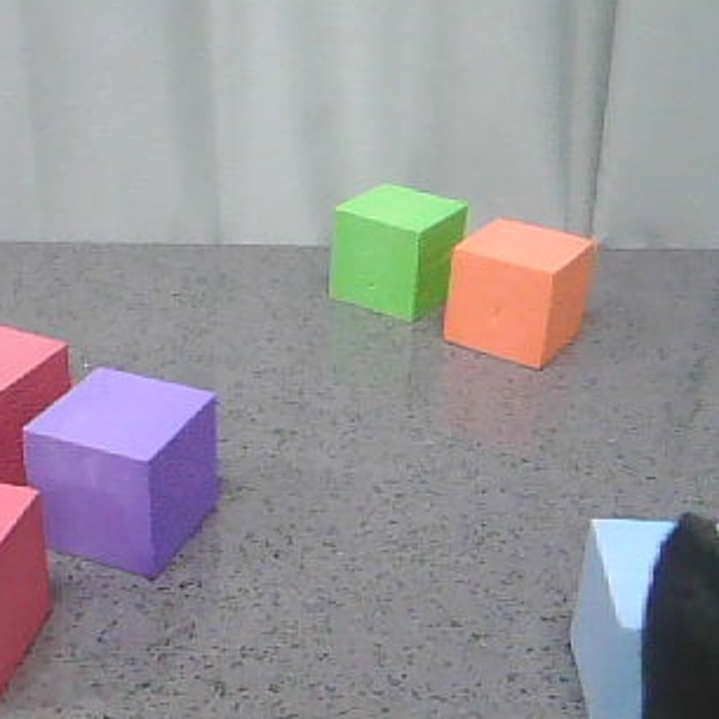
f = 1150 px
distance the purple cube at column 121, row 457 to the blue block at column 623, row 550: 196 mm.
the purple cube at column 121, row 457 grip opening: 90 mm.
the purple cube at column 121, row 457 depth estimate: 458 mm.
